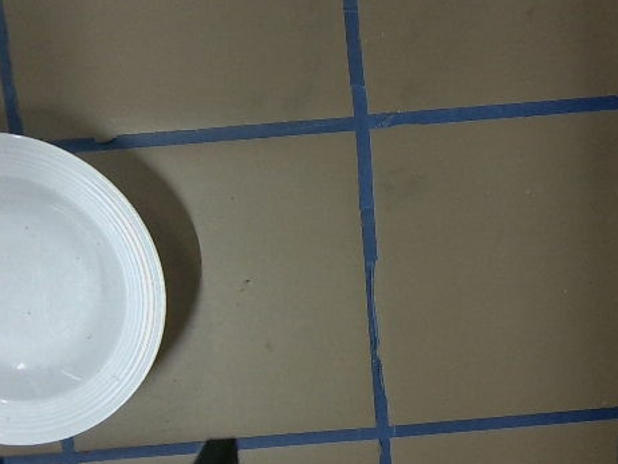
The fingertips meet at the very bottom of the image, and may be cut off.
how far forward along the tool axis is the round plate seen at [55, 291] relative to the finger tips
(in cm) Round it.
30 centimetres
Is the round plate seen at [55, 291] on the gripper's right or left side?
Left
